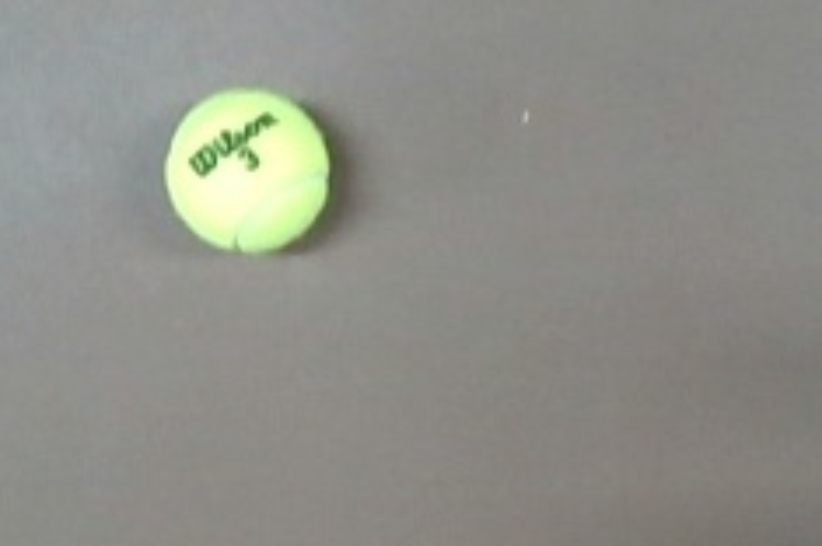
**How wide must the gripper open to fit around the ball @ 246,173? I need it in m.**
0.067 metres.

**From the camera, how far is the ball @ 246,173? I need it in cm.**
55.7 centimetres.

